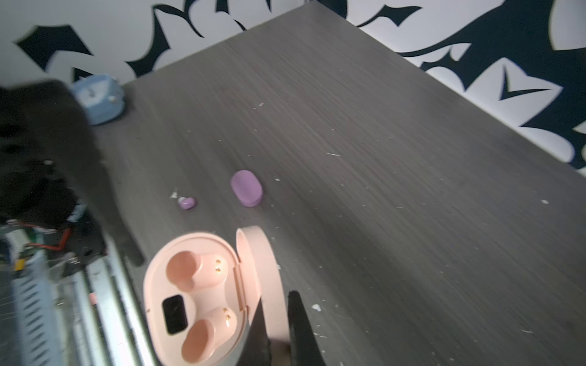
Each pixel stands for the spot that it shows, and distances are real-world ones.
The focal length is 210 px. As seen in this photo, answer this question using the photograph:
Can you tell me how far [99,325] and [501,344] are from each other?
519mm

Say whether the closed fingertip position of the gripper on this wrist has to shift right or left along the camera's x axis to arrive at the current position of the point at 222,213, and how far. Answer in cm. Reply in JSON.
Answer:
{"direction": "left", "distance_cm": 9.6}

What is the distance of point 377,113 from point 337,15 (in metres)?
0.374

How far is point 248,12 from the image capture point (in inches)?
24.24

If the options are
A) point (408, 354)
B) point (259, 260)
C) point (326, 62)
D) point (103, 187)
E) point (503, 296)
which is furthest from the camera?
point (326, 62)

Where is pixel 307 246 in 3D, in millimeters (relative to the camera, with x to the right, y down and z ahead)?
(39, 89, 313)

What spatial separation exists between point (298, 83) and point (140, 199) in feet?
1.275

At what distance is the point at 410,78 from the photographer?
18.93 inches

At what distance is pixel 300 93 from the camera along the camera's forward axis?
0.459 metres

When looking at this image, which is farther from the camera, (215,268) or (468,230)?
(468,230)

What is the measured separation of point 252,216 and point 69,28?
52.3 cm

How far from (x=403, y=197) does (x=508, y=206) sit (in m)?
0.173

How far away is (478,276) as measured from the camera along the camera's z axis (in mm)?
294

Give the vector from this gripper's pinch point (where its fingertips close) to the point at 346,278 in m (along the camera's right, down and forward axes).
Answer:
(0.093, 0.075, 0.199)

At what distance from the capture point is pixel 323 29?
57.3cm

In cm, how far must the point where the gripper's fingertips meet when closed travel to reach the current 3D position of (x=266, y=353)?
3.2

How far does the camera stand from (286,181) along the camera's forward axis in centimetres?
36.2

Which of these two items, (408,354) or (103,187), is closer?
(103,187)

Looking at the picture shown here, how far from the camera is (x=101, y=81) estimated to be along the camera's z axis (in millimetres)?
413

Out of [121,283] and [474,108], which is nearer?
[121,283]

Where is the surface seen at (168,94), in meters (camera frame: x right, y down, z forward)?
(-0.253, -0.190, 0.461)

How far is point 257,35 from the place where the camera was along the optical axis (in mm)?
560

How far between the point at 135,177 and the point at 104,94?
0.576ft

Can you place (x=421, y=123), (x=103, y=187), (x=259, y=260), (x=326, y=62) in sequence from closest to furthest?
1. (x=259, y=260)
2. (x=103, y=187)
3. (x=421, y=123)
4. (x=326, y=62)

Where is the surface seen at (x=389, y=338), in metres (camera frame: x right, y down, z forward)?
(0.139, 0.184, 0.263)

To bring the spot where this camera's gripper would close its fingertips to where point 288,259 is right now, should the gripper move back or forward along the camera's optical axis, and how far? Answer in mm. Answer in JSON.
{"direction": "forward", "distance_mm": 211}

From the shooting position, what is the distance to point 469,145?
396mm
